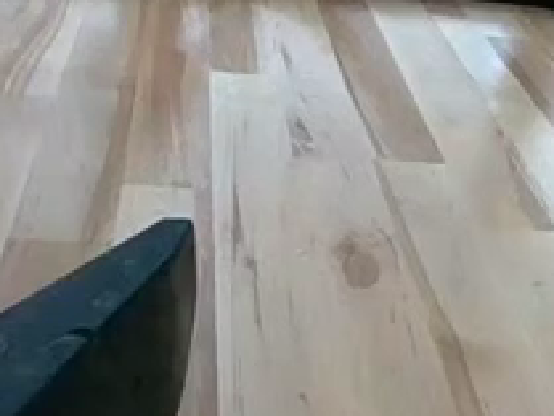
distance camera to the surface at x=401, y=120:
53.2 centimetres.
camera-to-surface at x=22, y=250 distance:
37.9 centimetres.
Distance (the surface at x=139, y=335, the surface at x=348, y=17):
62.1 centimetres.
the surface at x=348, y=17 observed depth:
67.9 centimetres.
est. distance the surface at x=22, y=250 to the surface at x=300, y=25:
34.0 centimetres.
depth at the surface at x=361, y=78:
58.2 centimetres.
